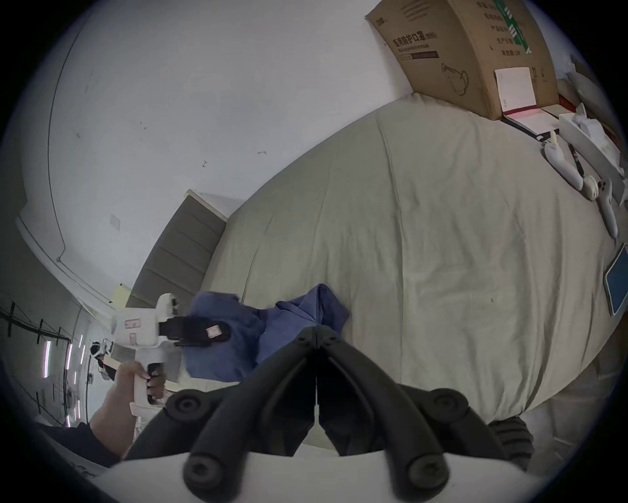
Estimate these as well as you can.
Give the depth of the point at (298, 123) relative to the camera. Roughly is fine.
85cm
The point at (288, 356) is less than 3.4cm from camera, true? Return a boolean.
false
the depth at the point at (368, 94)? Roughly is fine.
71cm
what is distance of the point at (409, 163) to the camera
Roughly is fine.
40cm
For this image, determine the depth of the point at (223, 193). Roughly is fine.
117cm
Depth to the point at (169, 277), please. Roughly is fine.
80cm
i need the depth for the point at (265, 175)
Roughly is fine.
109cm
